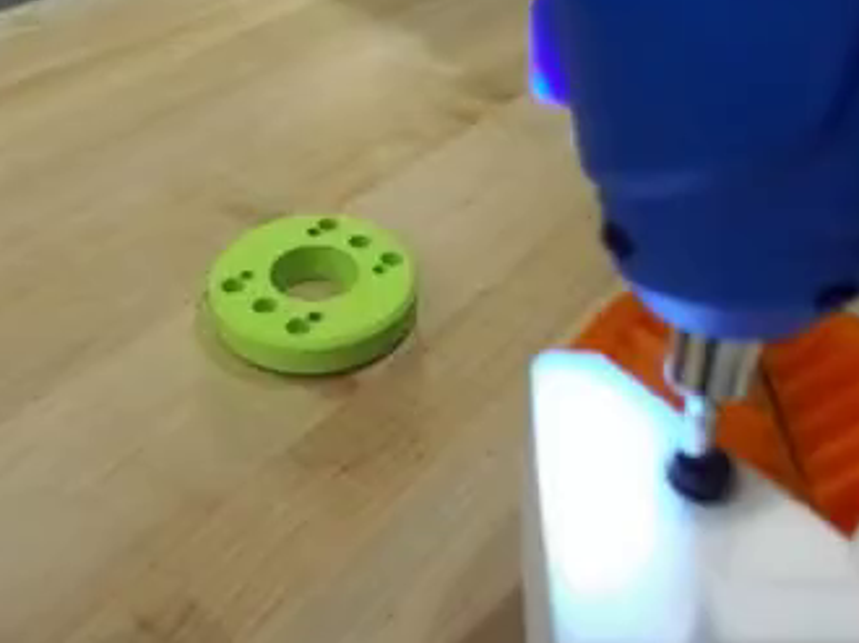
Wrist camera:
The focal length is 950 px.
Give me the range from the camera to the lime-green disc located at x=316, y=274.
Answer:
429 mm
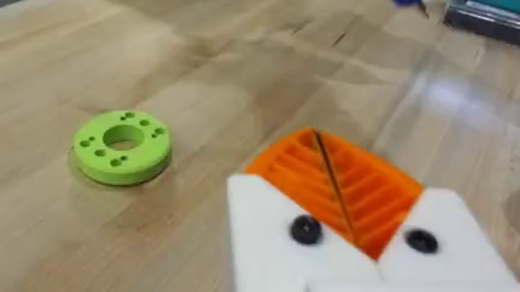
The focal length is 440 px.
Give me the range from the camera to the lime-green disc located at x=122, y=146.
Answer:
425 mm
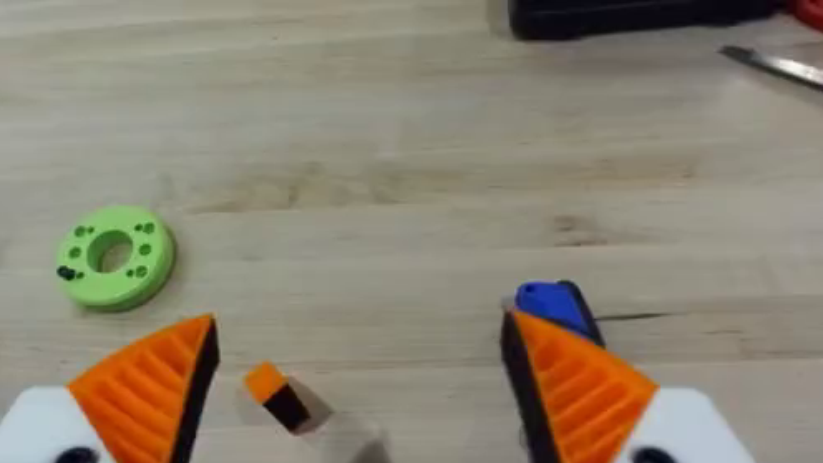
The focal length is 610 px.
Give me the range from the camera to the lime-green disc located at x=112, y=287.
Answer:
459 mm
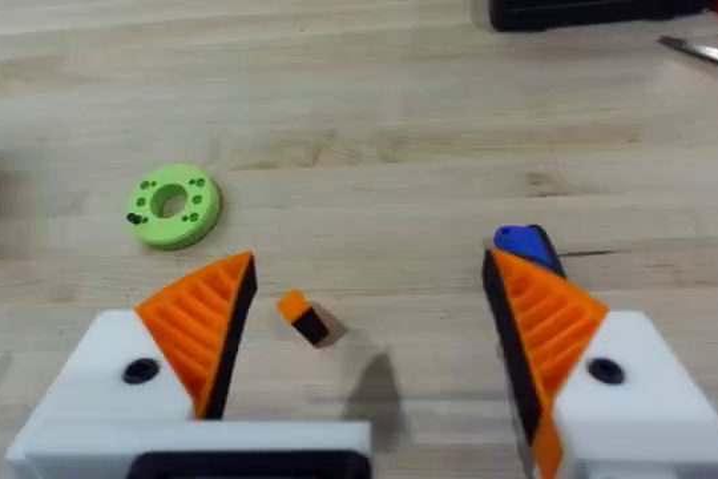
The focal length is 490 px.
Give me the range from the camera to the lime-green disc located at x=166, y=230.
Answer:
458 mm
